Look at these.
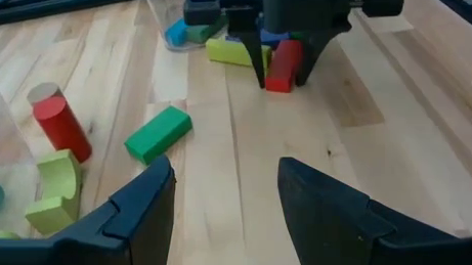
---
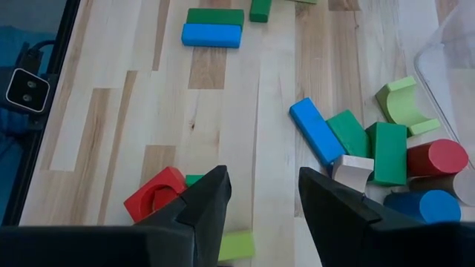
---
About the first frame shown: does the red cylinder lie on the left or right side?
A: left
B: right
A
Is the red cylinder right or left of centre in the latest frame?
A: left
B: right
B
